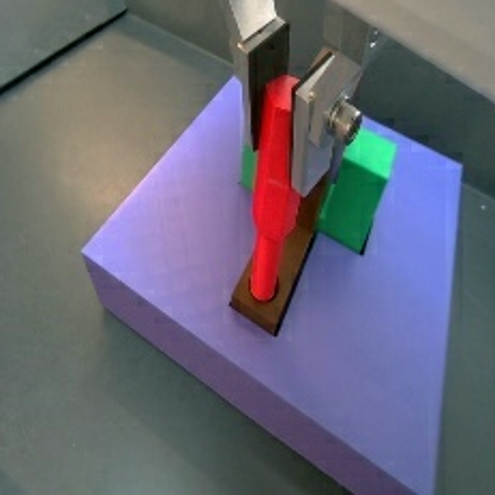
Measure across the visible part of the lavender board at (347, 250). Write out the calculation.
Physical size: about 24.3 cm
Edges: (232, 404), (424, 148)
Apparent size = sqrt((424 - 232)^2 + (404 - 148)^2) = 320 px
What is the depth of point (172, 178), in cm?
25.8
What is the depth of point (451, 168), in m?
0.31
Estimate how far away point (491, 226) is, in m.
0.36
